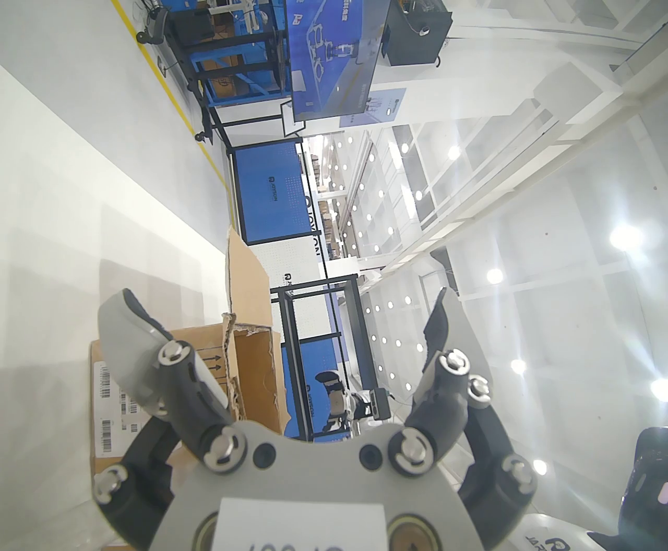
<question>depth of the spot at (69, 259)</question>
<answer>0.26 m</answer>
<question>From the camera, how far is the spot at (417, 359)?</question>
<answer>5.80 m</answer>
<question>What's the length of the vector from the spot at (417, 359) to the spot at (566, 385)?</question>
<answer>2.67 m</answer>
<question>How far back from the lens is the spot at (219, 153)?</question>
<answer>3.27 m</answer>
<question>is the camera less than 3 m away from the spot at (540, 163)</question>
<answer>no</answer>
